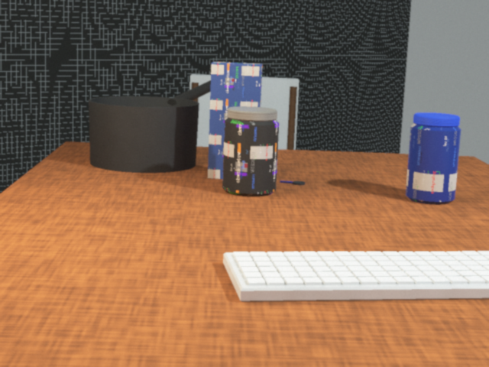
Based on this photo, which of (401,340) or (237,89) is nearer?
(401,340)

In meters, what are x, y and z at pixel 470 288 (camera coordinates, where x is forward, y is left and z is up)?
(0.853, -0.227, -0.106)

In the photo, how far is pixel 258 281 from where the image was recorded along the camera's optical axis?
2.725 ft

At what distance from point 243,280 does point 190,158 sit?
0.705 m

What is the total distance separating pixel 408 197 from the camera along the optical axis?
1.332m

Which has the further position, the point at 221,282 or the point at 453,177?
the point at 453,177

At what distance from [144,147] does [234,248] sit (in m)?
0.498

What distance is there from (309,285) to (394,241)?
0.271 metres

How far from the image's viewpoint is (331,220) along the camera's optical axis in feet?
3.859

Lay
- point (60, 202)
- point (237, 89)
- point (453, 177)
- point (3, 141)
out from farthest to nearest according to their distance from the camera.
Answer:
point (3, 141) > point (237, 89) > point (453, 177) > point (60, 202)

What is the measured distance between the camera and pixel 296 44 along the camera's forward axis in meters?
5.599

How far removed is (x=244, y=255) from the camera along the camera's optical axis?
0.920 m

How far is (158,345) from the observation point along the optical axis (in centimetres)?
70.5

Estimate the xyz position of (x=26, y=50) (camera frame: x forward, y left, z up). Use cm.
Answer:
(424.3, 109.2, 66.3)

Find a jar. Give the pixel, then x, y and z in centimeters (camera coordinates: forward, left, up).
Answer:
(433,158), at (129.1, -28.8, 3.8)

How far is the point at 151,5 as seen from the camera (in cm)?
473.1

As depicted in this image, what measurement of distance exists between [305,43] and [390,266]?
191.59 inches

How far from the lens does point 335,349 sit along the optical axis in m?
0.710
